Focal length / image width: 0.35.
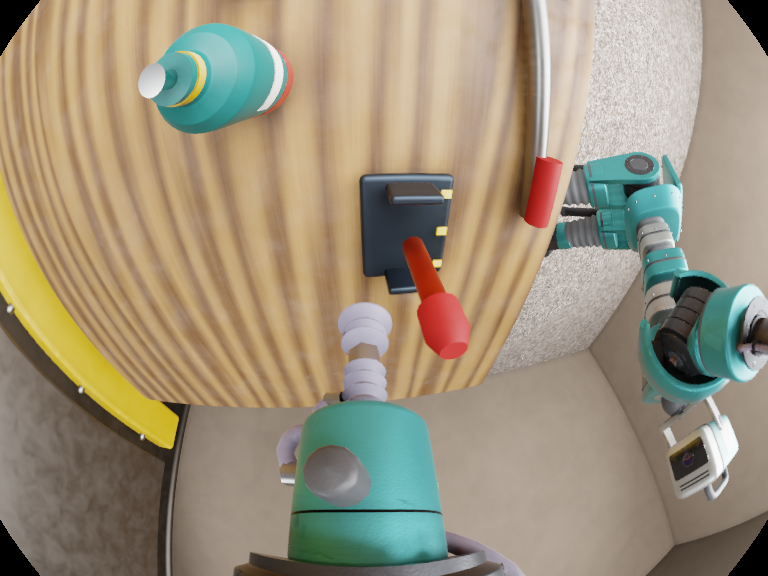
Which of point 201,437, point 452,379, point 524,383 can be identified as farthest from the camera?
point 524,383

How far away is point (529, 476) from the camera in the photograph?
1525 mm

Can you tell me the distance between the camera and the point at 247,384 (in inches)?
19.06

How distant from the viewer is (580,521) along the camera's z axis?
1.123 meters

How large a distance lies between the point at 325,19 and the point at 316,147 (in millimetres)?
130

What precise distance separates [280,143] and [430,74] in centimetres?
15.8

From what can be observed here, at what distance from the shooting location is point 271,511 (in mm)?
1345

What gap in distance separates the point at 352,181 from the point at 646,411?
3.072m

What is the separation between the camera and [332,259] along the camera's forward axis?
321 mm

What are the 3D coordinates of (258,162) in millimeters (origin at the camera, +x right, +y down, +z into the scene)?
(-125, -125, 230)

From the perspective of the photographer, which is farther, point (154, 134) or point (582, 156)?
point (582, 156)

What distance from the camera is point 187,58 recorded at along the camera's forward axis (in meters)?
0.062

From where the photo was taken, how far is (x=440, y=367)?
1.716 feet

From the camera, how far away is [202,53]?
7.1 cm

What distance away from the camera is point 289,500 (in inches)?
56.41

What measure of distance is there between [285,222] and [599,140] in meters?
1.563

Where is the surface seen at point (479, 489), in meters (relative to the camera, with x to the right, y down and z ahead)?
(0.699, 1.474, 1.507)

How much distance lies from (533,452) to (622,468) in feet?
3.395

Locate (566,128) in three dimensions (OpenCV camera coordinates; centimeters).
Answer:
(22.1, -19.3, 23.4)

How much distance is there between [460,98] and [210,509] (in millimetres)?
2543

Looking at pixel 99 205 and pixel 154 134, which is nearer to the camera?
pixel 154 134

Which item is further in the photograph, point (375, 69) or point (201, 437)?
point (201, 437)

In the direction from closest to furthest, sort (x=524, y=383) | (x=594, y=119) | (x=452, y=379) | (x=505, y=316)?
(x=505, y=316)
(x=452, y=379)
(x=594, y=119)
(x=524, y=383)
